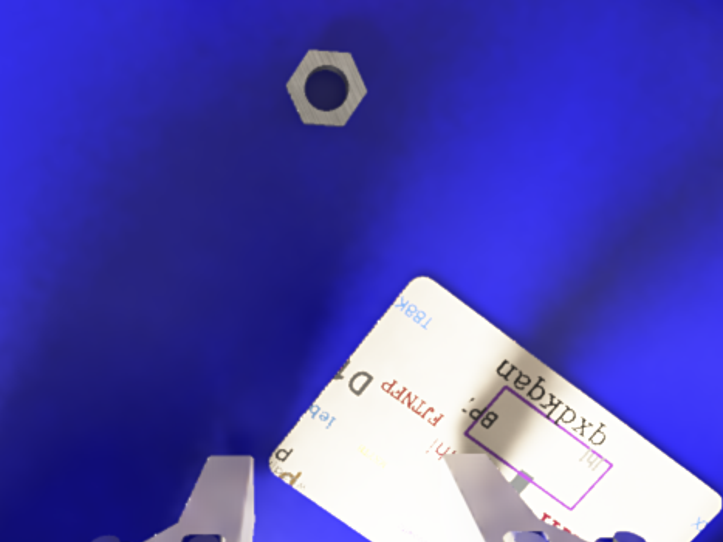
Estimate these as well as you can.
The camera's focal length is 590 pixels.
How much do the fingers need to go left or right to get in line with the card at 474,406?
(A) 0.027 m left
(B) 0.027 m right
(B) 0.027 m right
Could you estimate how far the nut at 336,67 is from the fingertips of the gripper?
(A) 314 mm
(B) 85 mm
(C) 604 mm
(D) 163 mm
(B) 85 mm
